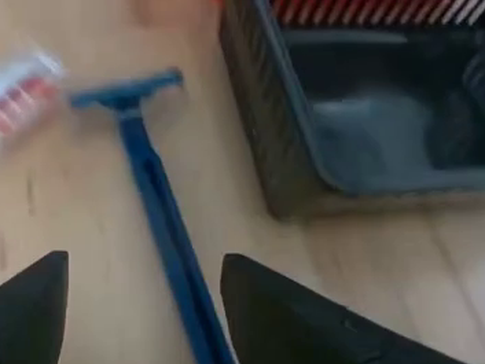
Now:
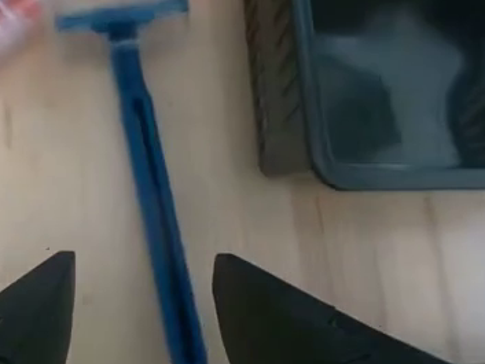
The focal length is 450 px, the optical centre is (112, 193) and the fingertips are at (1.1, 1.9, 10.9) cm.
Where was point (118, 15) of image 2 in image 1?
[123, 91]
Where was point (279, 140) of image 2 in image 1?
[281, 175]
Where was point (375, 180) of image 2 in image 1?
[374, 181]
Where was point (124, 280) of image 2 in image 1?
[152, 331]
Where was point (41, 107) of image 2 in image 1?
[60, 176]
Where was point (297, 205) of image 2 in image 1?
[311, 247]
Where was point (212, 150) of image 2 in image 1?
[221, 201]
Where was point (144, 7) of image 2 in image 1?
[145, 82]
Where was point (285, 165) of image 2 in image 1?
[289, 198]
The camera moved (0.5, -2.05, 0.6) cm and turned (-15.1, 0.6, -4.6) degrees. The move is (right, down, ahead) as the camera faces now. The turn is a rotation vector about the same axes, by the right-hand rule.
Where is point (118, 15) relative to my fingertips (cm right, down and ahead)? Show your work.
In image 1: (123, 91)
Lens distortion: small
Without the rotation = (123, 91) rotated by (15.1, -0.6, 4.6) degrees = (133, -44)
Disparity in y = -44 - 15 = -59 px
Pixels from centre = -44 - 193 = -237 px
Depth = (focal length * move down - pixels from centre * move ahead) / disparity = (450 * (-2.05) - (-237) * 0.6) / (-59) = (-922.5 - (-142.2)) / (-59) = -780.3 / (-59) = 13.2 cm
Right of the camera = (x - centre x) * depth / focal length = (118 - 112) * 13.2 / 450 = 0.2 cm
Down from the camera = (y - centre y) * depth / focal length = (15 - 193) * 13.2 / 450 = -5.2 cm
Offset = (right, down, depth) - fingertips = (0.2, -5.2, 13.2) - (1.1, 1.9, 10.9) = (-0.9, -7.1, 2.3) cm
Is that point where the fingertips would close? no
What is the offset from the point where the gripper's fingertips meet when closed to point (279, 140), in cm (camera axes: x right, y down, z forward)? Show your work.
In image 1: (281, 175)
Lens distortion: small
Without the rotation = (281, 175) rotated by (15.1, -0.6, 4.6) degrees = (289, 67)
Disparity in y = 67 - 140 = -73 px
Pixels from centre = 67 - 193 = -126 px
Depth = (focal length * move down - pixels from centre * move ahead) / disparity = (450 * (-2.05) - (-126) * 0.6) / (-73) = (-922.5 - (-75.6)) / (-73) = -846.9 / (-73) = 11.6 cm
Right of the camera = (x - centre x) * depth / focal length = (279 - 112) * 11.6 / 450 = 4.3 cm
Down from the camera = (y - centre y) * depth / focal length = (140 - 193) * 11.6 / 450 = -1.4 cm
Offset = (right, down, depth) - fingertips = (4.3, -1.4, 11.6) - (1.1, 1.9, 10.9) = (3.2, -3.3, 0.7) cm
Is that point where the fingertips would close? no
